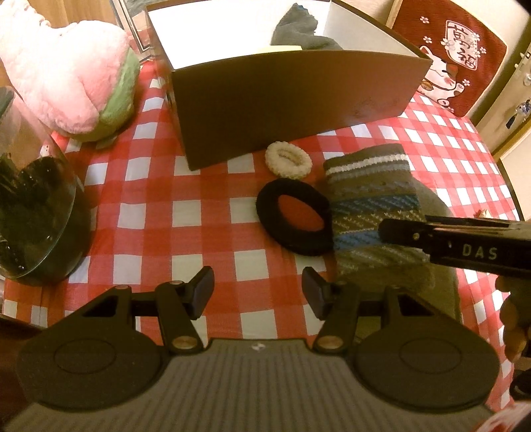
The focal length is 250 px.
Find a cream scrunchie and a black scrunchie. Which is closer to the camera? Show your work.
Cream scrunchie: at (287, 159), depth ~ 25.8 cm
Black scrunchie: at (294, 216), depth ~ 23.3 cm
Comparison: 23.3 < 25.8
Closer to the camera: black scrunchie
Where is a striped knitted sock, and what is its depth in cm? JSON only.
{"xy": [371, 206], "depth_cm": 19.8}
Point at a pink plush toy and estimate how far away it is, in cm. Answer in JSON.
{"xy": [66, 79], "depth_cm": 15.0}
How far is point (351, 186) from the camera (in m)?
0.214
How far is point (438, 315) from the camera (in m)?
0.061
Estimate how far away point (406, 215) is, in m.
0.188
